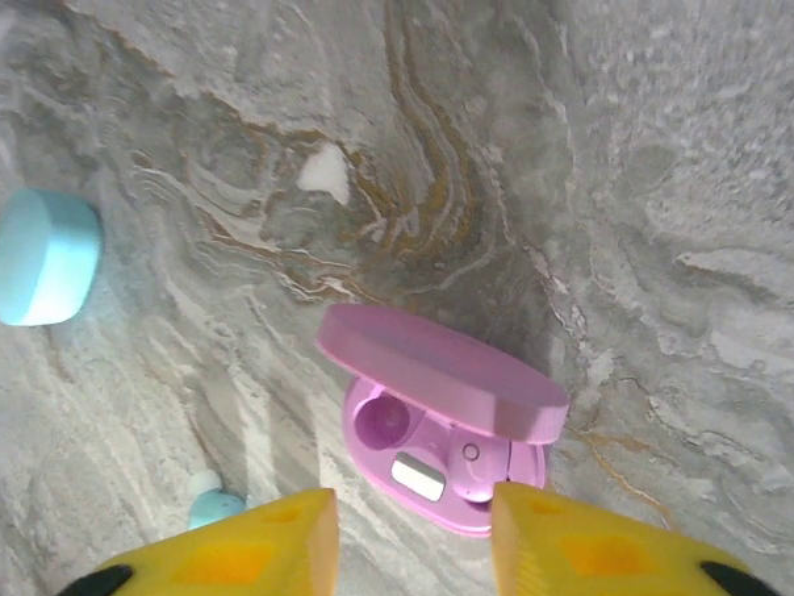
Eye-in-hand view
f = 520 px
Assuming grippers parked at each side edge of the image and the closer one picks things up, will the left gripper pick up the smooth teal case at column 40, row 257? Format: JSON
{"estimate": "yes"}
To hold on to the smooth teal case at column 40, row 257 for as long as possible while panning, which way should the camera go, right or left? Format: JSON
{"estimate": "left"}
